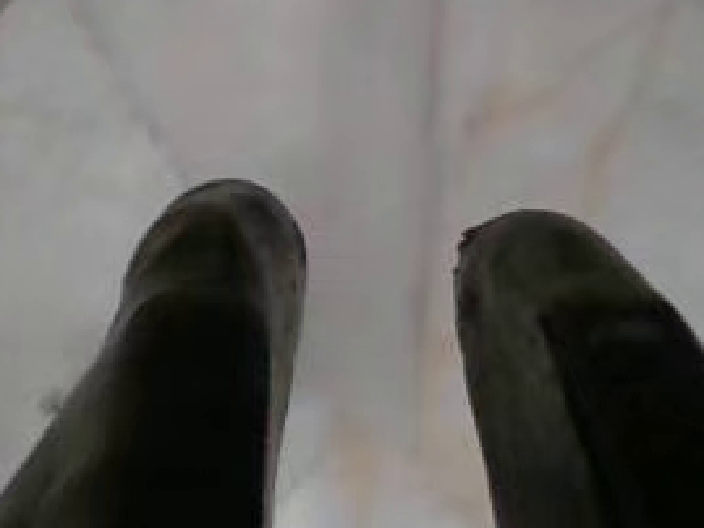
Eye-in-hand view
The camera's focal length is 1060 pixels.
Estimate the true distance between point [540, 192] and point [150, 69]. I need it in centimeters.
25.1 cm
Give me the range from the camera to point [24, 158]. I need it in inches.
24.8 in
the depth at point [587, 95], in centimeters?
64.5 cm
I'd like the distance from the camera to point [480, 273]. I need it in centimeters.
9.3 cm
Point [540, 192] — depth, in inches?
25.6 in
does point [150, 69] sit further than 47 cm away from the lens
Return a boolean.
true
